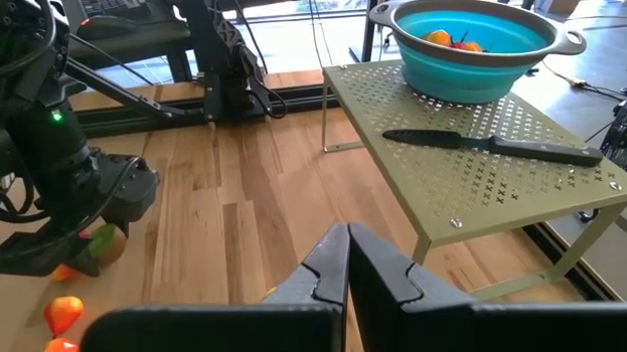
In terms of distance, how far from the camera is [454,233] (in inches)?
10.19

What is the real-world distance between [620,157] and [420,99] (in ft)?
5.53

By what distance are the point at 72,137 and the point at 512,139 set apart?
17.73 inches

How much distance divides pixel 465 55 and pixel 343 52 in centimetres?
279.9

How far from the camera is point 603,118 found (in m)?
2.18

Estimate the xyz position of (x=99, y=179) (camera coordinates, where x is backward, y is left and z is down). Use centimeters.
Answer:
(-33.6, 22.0, 0.4)

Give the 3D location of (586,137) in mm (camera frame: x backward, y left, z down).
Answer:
(-2027, -1749, -248)

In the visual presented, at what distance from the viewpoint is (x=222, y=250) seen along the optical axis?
42.3 cm

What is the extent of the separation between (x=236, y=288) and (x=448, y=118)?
32.2 centimetres

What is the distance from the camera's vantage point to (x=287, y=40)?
312.0 cm

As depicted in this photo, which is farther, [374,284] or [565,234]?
[565,234]

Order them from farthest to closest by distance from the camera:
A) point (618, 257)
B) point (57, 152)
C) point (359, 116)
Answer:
point (618, 257), point (359, 116), point (57, 152)

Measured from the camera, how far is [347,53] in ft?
9.59

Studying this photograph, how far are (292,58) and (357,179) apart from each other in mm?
2525

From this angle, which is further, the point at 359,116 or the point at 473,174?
the point at 359,116

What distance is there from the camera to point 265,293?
14.98 inches

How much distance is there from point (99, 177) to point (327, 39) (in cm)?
313.1

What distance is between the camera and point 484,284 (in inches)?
15.36

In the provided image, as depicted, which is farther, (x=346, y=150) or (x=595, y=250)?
(x=595, y=250)

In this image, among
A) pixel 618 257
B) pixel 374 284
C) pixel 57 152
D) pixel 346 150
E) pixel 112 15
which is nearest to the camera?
pixel 374 284

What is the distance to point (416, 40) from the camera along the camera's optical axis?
34.8 centimetres

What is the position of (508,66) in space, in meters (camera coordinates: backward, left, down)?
(-0.330, -0.202, -0.113)

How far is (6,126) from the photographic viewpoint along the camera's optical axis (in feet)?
0.89
